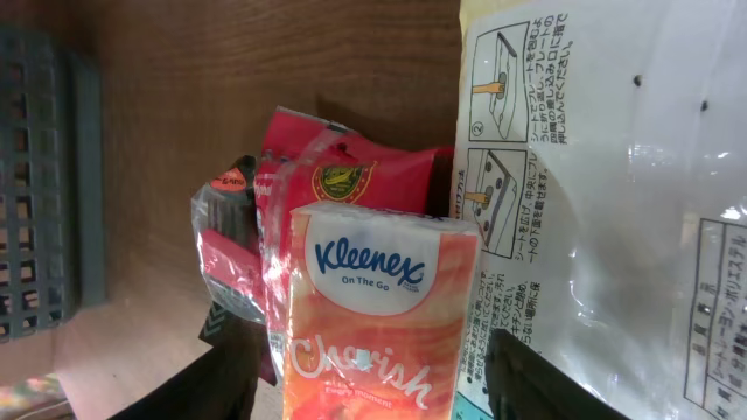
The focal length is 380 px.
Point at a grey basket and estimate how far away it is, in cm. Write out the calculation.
Pixel: (50, 105)
Edge pixels: (51, 42), (51, 327)
Apparent size = 327 - 42 = 285 px
Actual size: about 33.1 cm
Depth = focal length * actual size / apparent size = 380 * 33.1 / 285 = 44.1 cm
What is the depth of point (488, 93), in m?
0.110
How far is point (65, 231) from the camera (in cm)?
45.3
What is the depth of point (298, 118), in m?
0.195
